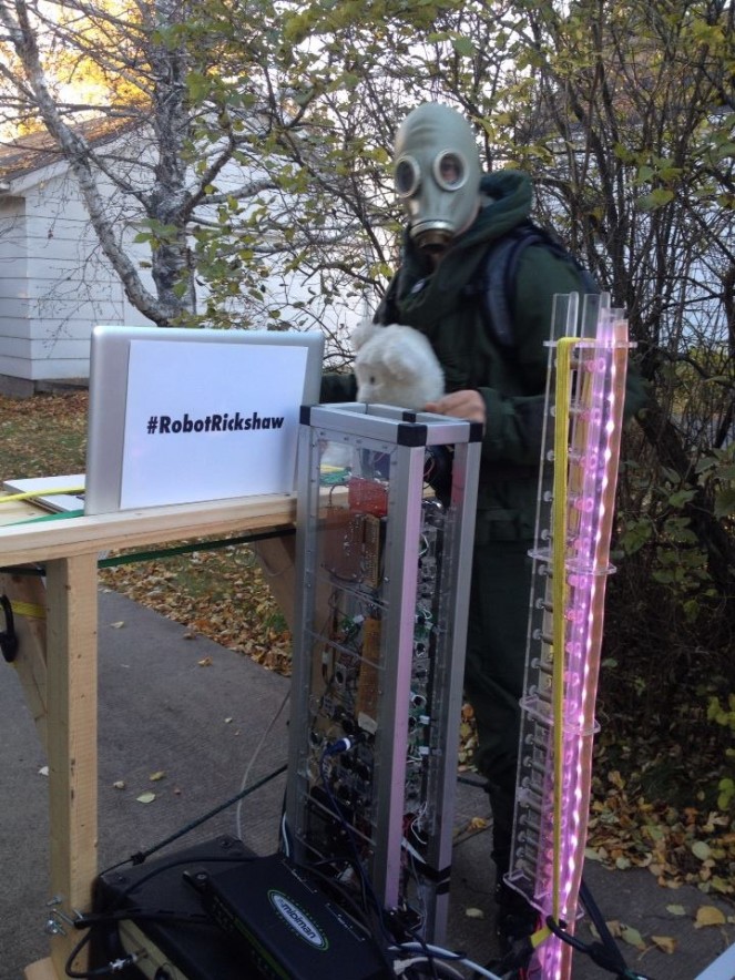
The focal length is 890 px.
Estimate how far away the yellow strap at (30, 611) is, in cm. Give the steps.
Opposite edges: (11, 607), (45, 613)
Physical size ≈ 8.1 cm
Size in the image = √((45 − 11)² + (613 − 607)²) = 35 px
Distance from the camera = focal length × physical size / size in the image = 890 × 8.1 / 35 = 206.0 cm
